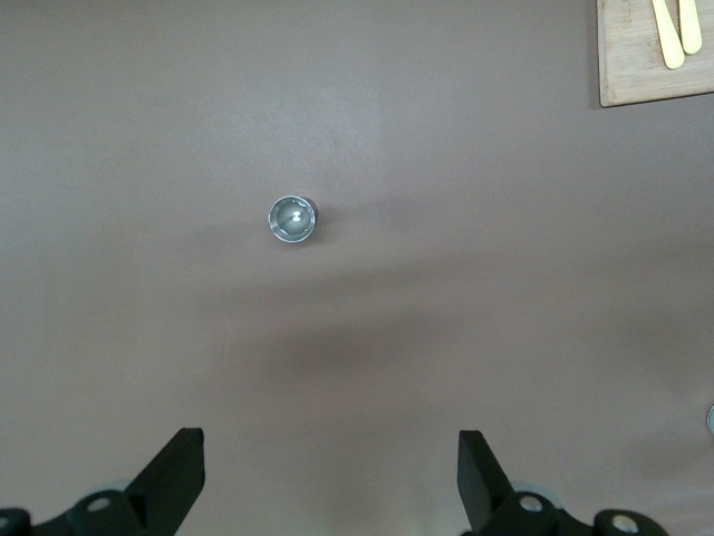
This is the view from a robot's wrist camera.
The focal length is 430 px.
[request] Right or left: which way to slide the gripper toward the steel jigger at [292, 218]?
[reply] left
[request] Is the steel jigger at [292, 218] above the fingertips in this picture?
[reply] yes
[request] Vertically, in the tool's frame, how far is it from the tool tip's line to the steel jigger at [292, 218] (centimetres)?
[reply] 9.6cm up
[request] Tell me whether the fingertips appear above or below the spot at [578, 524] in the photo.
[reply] above
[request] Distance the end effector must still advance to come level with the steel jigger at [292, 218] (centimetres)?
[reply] 37.5cm
